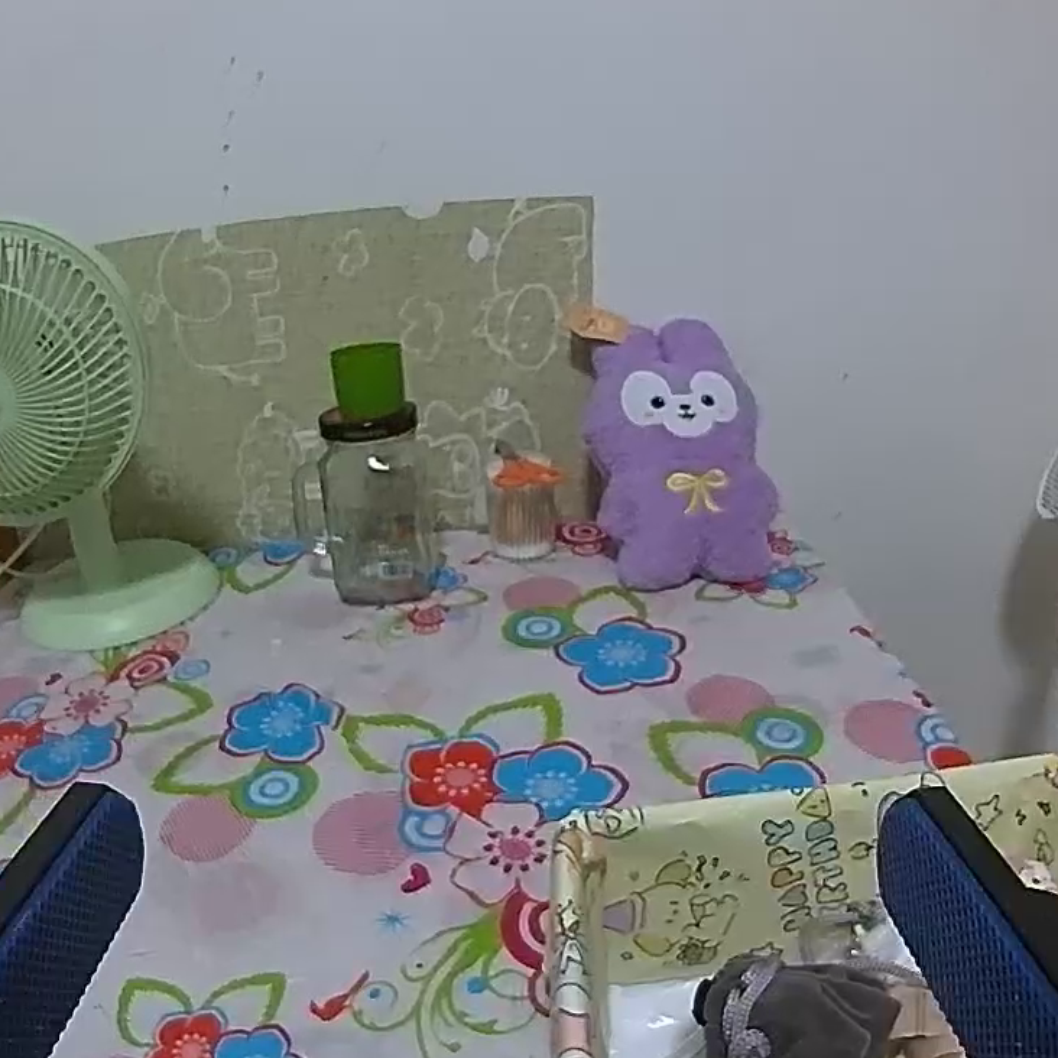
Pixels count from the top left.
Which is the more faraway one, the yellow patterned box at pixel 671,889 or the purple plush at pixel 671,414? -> The purple plush, I'd say.
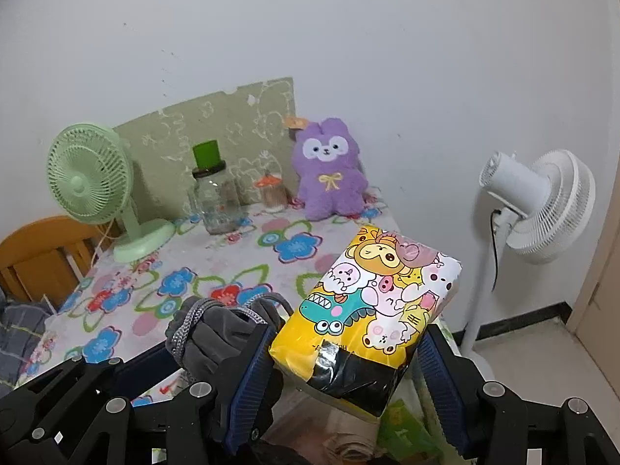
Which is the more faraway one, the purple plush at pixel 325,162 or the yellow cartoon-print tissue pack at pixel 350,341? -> The purple plush, I'd say.
